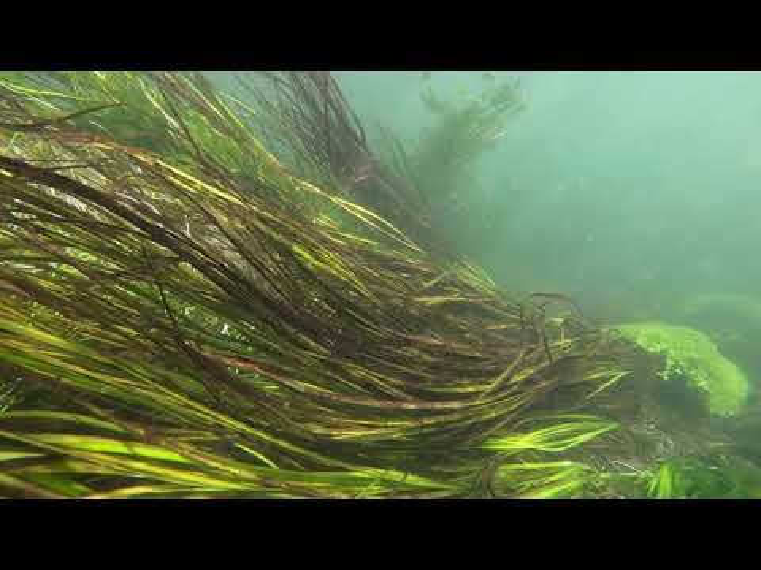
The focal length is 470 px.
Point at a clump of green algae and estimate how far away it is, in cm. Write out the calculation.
Position in the image: (693, 364)
Opposite edges: (627, 323), (745, 401)
Size in the image = sqrt((745 - 627)**2 + (401 - 323)**2) = 141 px
Actual size ~ 36.0 cm
Depth = focal length * actual size / size in the image = 470 * 36.0 / 141 = 120.0 cm
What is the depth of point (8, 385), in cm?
48.8
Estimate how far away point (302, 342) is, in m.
0.60
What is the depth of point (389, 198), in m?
1.29
